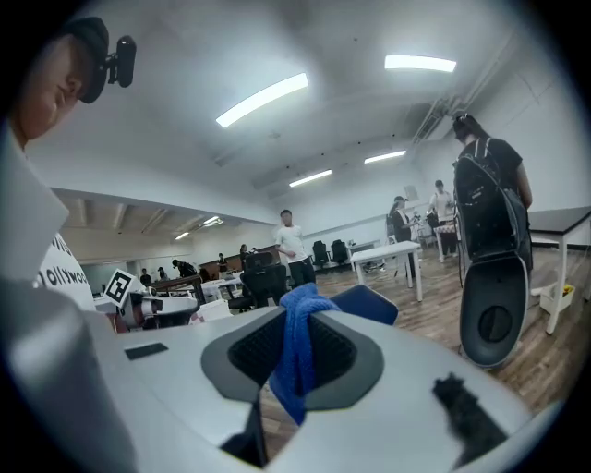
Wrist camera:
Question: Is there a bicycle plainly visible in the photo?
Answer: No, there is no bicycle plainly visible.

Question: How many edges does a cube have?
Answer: A cube has twelve edges.

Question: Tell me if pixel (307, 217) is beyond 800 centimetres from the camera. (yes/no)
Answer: No.

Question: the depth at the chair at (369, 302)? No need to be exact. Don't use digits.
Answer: Sixty centimetres.

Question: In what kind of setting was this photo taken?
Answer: A large indoor room with tables

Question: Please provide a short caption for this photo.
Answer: Gripper holding fabric in a busy workroom

